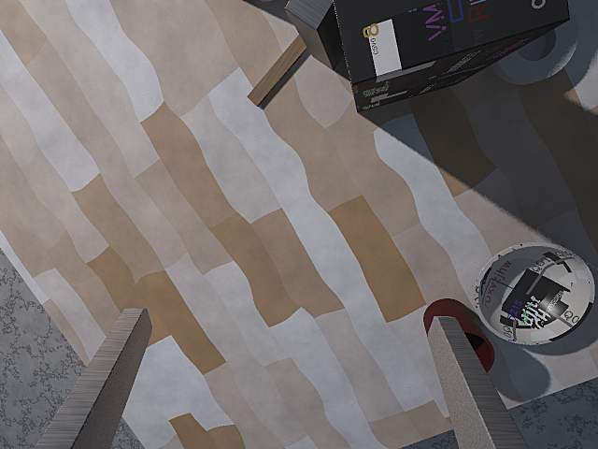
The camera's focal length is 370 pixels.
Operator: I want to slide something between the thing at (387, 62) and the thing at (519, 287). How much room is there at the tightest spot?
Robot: approx. 6in
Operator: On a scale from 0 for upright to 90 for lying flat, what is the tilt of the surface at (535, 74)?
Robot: approx. 90°
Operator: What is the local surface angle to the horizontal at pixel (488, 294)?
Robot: approx. 44°
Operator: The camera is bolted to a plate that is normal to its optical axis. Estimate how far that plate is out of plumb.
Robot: approx. 74°
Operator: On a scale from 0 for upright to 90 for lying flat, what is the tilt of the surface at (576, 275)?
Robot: approx. 33°
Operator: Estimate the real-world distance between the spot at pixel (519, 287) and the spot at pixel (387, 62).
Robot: approx. 12in
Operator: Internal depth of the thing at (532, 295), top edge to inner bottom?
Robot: approx. 1in
